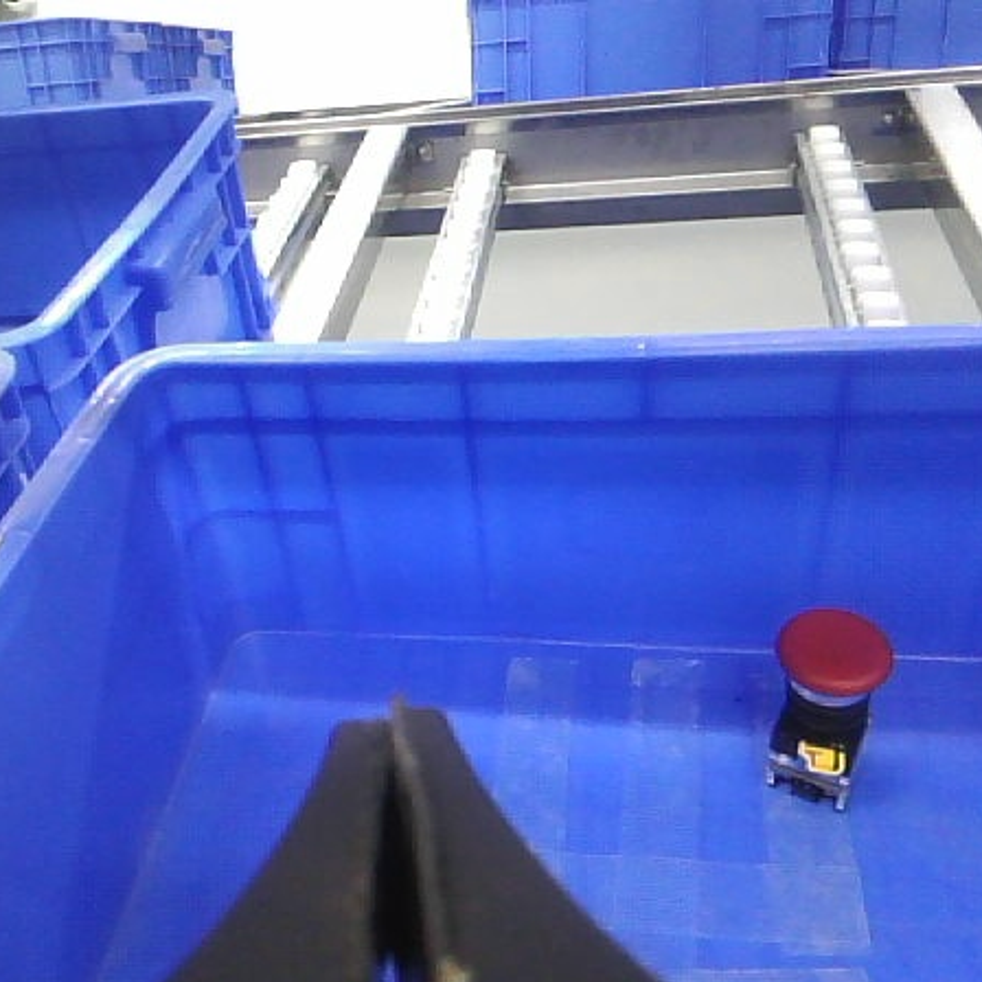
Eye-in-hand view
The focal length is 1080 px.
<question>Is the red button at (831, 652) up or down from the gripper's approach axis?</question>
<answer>down</answer>
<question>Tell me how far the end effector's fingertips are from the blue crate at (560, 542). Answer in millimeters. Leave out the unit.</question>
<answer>360</answer>
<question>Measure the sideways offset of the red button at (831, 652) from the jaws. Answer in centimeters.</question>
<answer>16.1 right</answer>
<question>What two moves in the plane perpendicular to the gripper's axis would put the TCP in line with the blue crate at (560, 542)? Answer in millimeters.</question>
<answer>77 right and 110 down</answer>
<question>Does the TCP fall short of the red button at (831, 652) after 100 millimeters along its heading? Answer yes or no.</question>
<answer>Yes.</answer>
